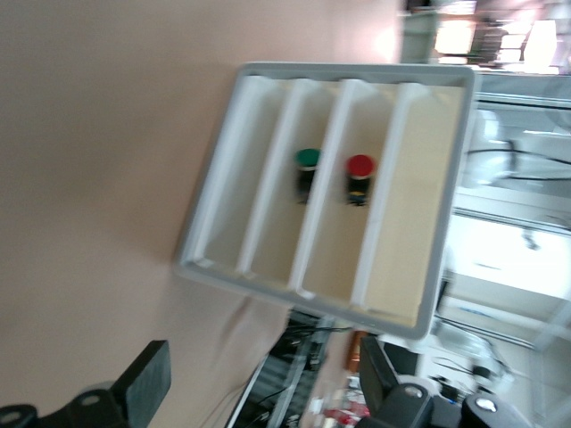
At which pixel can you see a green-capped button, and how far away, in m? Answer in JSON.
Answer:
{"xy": [307, 160], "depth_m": 0.463}

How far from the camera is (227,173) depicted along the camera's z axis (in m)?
0.444

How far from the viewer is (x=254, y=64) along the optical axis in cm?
44.0

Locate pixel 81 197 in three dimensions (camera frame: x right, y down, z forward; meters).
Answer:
(-0.177, -0.017, 0.294)

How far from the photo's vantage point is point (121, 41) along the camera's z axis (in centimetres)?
29.7

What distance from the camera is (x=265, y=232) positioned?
0.429m

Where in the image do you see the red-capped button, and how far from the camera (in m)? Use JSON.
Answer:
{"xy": [360, 167], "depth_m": 0.464}

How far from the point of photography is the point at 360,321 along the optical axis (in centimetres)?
35.2

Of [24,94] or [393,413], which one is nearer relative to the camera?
[393,413]

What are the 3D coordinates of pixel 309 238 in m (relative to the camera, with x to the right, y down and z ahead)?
(0.023, 0.023, 0.389)

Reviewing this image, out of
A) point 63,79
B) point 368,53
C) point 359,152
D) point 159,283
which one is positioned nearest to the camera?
point 63,79

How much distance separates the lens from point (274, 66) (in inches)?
16.92

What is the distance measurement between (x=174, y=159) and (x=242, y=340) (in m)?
0.410

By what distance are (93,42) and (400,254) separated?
346 mm

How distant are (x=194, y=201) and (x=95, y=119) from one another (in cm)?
15.5

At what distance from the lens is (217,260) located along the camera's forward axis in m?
0.435

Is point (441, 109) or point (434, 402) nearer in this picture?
point (434, 402)

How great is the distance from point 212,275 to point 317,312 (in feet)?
0.424

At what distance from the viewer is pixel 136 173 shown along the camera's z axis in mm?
343
